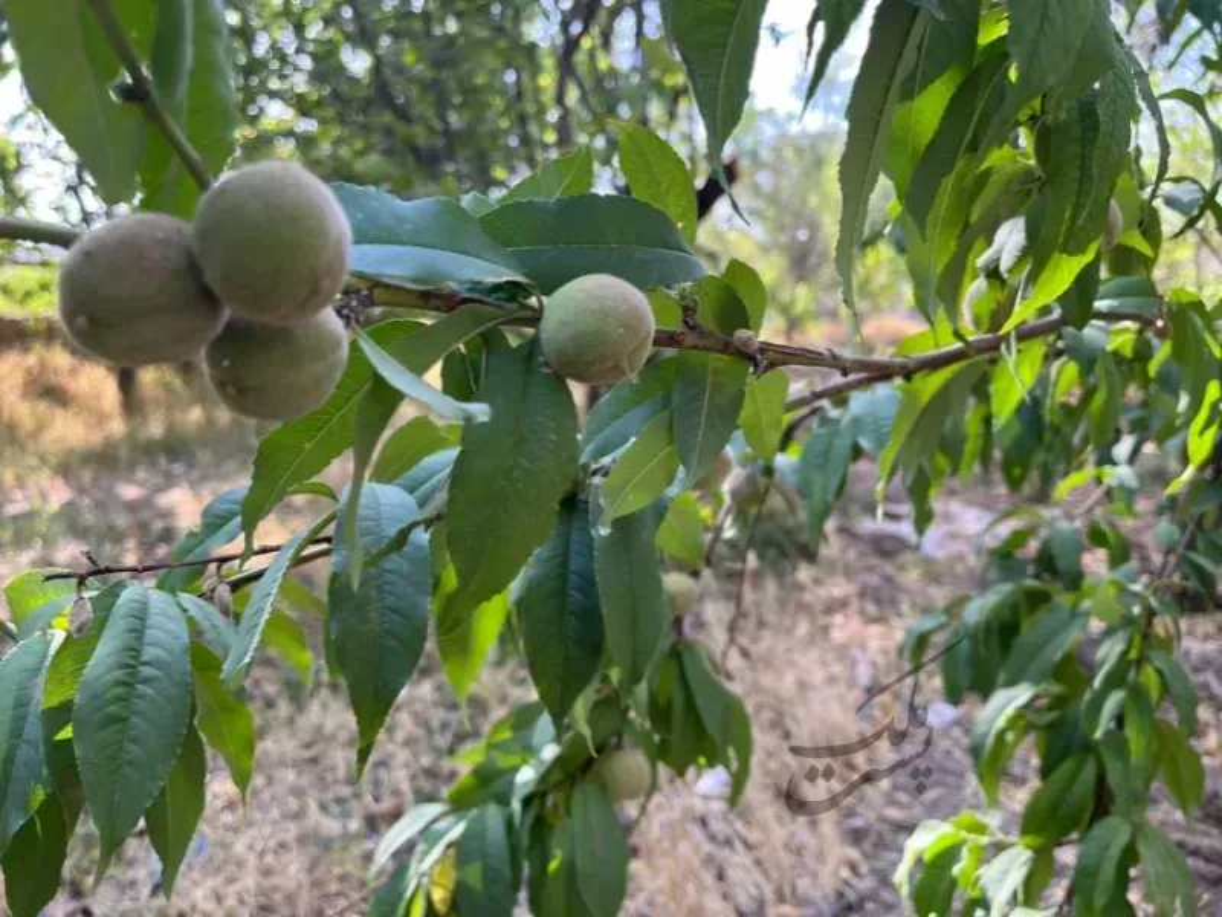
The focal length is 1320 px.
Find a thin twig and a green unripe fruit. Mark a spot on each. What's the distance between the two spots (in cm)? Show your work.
Thin twig: pixel (171, 563), depth ≈ 51.7 cm
Green unripe fruit: pixel (138, 292), depth ≈ 30.2 cm
Gap across the image ≈ 10.1 cm
Depth gap = 51.7 − 30.2 = 21.5 cm
Total distance = √(gap across the image² + depth gap²) = √(10.1² + 21.5²) = 23.8 cm
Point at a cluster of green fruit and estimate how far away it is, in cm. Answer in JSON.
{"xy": [222, 291], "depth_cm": 29.9}
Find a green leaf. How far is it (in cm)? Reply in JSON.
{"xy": [130, 711], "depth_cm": 42.9}
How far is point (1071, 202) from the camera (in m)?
0.420
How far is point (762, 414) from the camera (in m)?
0.522
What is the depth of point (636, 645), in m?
0.485
